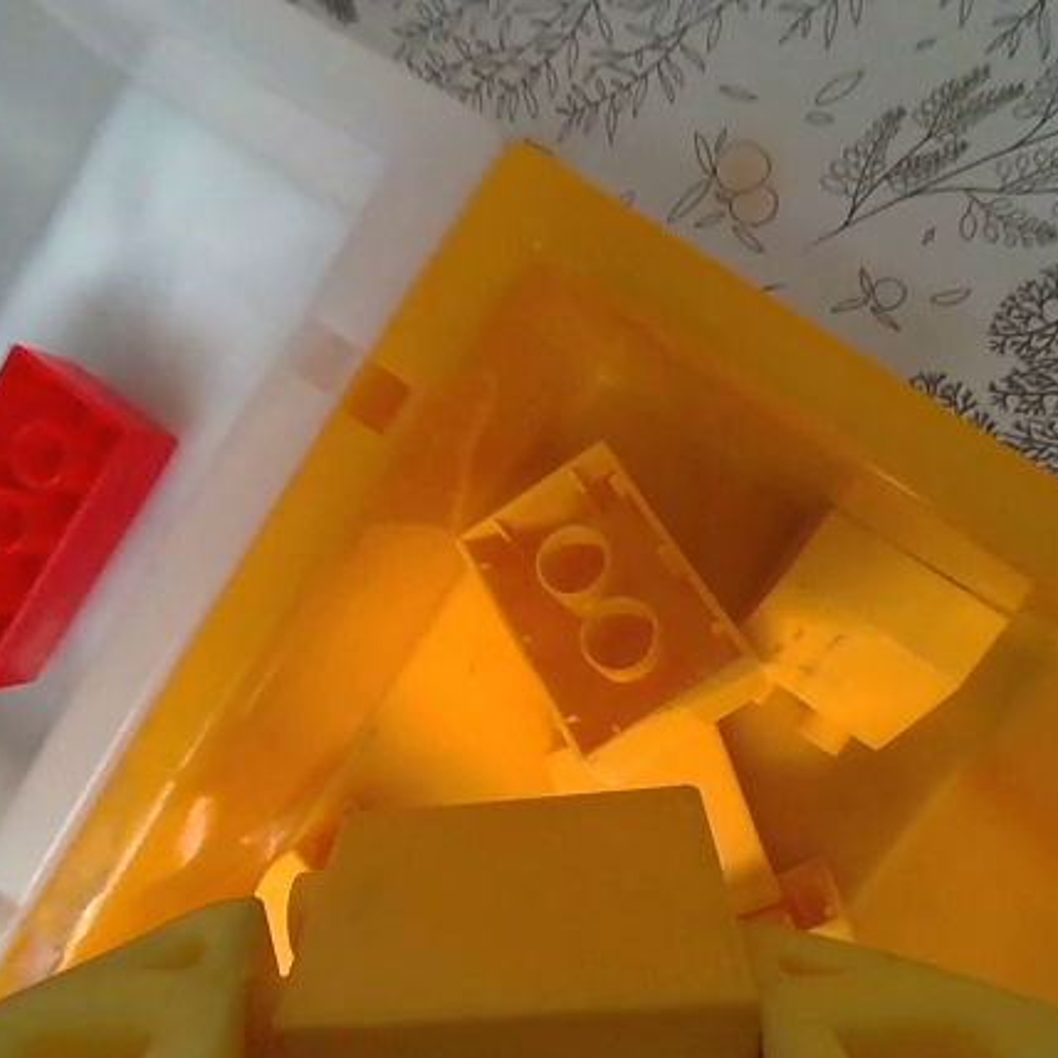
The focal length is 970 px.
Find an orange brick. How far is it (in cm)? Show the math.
Pixel: (507, 952)
Edge pixels: (285, 987), (757, 987)
Size in pixels = 757 - 285 = 472 px
Real size ~ 3.6 cm
Depth = focal length * real size / size in pixels = 970 * 3.6 / 472 = 7.4 cm
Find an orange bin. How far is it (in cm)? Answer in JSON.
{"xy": [804, 372], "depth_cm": 10.9}
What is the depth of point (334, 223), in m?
0.20
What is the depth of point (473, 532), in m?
0.17
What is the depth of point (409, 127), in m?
0.12
